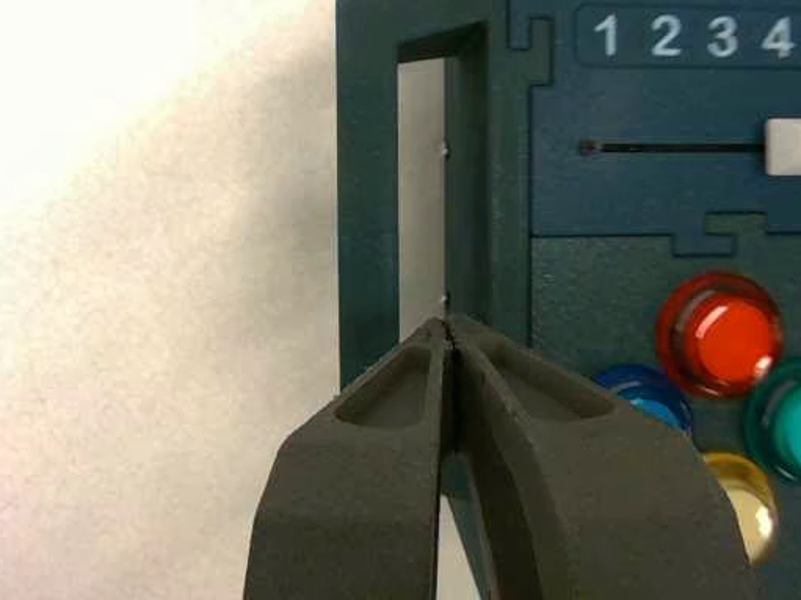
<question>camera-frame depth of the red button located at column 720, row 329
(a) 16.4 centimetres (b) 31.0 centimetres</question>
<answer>a</answer>
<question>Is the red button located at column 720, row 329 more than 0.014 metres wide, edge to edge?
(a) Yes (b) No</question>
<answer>a</answer>
